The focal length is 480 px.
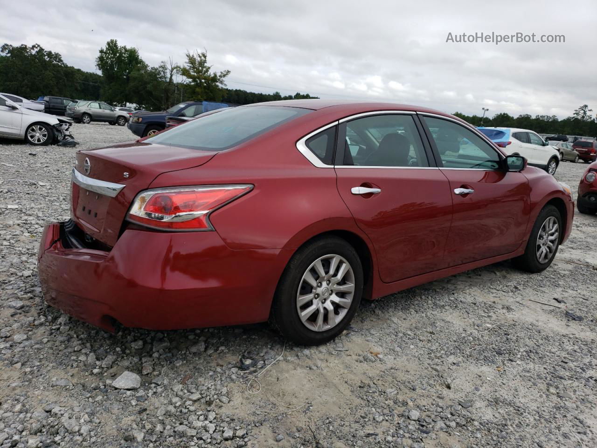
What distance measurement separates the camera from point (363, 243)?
10.1ft

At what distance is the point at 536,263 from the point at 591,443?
272 cm

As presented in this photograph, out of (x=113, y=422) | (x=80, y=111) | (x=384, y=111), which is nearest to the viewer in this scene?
(x=113, y=422)

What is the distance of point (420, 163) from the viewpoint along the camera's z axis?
3.52m

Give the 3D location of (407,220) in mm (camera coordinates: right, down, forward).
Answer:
(741, -21, 3275)

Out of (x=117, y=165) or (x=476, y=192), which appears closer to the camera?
(x=117, y=165)

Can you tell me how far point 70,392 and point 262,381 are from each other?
38.5 inches

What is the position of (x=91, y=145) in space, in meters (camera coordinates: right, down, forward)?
(-6.63, -2.50, 15.38)

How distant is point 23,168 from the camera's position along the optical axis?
30.5 feet

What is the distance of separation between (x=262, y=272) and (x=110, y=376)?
3.25ft

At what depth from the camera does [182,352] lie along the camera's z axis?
289 cm

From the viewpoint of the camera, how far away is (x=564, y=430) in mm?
2389

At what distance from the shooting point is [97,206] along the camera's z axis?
2697mm

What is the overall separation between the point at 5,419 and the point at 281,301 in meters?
1.42

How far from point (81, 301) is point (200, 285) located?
0.70m

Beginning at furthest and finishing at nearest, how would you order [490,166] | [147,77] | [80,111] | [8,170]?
[147,77] > [80,111] > [8,170] > [490,166]

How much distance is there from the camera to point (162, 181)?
93.7 inches

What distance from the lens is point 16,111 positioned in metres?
12.9

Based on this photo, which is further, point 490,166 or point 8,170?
point 8,170

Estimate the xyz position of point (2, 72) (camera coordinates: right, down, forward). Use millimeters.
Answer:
(-42319, -21675, 68688)

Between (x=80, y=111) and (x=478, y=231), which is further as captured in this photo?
(x=80, y=111)

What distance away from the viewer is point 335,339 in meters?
3.17

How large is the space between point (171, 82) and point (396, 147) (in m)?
60.9
